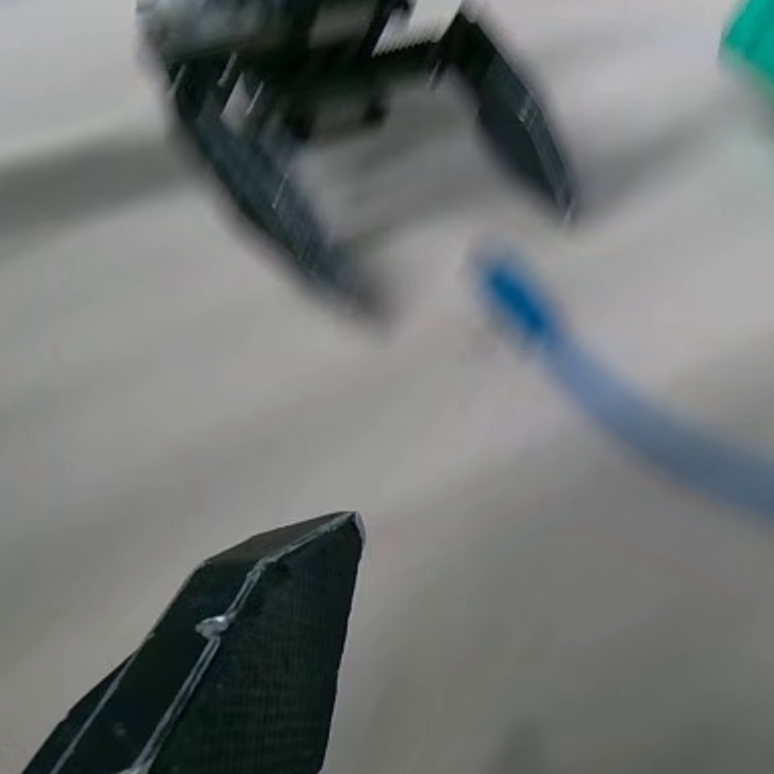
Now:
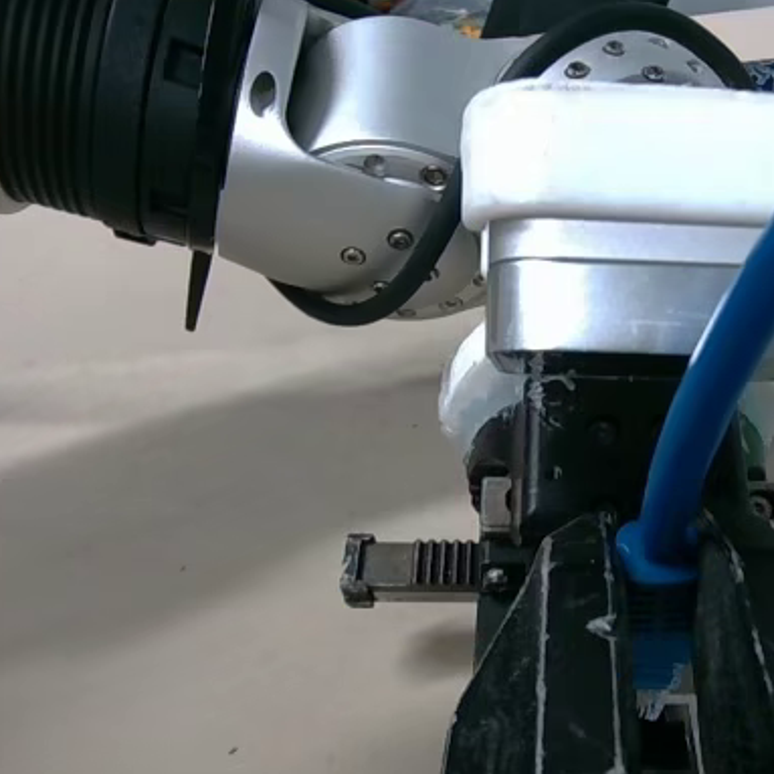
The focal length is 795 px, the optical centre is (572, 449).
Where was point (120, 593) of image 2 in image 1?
[88, 342]
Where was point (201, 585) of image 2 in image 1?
[153, 325]
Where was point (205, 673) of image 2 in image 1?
[172, 368]
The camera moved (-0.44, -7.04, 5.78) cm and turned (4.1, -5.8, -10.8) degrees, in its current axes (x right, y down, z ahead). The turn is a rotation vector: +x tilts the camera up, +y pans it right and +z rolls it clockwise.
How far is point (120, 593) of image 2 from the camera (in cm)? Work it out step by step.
Same point in image 1: (88, 342)
Lens distortion: small
Without the rotation = (88, 342) rotated by (-4.1, 5.8, 10.8) degrees = (217, 327)
Parallax in y = 327 - 593 = -266 px
Pixels from centre = 327 - 449 = -122 px
Depth = (focal length * move down - pixels from centre * move ahead) / parallax = (795 * (-7.04) - (-122) * 5.78) / (-266) = (-5596.8 - (-705.16)) / (-266) = -4891.64 / (-266) = 18.4 cm
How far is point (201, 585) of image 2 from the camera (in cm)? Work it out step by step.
Same point in image 1: (153, 325)
Lens distortion: small
Without the rotation = (153, 325) rotated by (-4.1, 5.8, 10.8) degrees = (278, 322)
Parallax in y = 322 - 585 = -263 px
Pixels from centre = 322 - 449 = -127 px
Depth = (focal length * move down - pixels from centre * move ahead) / parallax = (795 * (-7.04) - (-127) * 5.78) / (-263) = (-5596.8 - (-734.06)) / (-263) = -4862.74 / (-263) = 18.5 cm
